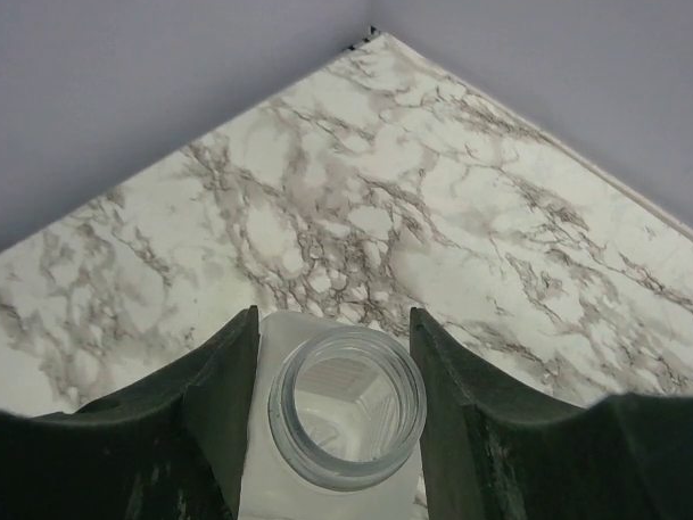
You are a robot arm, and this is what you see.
I wonder if point x=678, y=221 is further away from the camera than point x=93, y=512. Write 1 for yes and 0 for no. 1
I wonder if point x=212, y=80 is further away from the camera than point x=554, y=335. Write 1 for yes and 0 for no. 1
I wonder if point x=217, y=108 is further away from the camera than point x=291, y=266. Write 1 for yes and 0 for no. 1
i need the depth for point x=180, y=30 54.9 centimetres
Length of the straight line joining point x=554, y=335 and point x=180, y=30? 55.8 centimetres
How far are point x=212, y=80 and point x=93, y=512 from each other? 64.5 centimetres
How far is point x=217, y=108 to point x=678, y=221? 61.6 centimetres
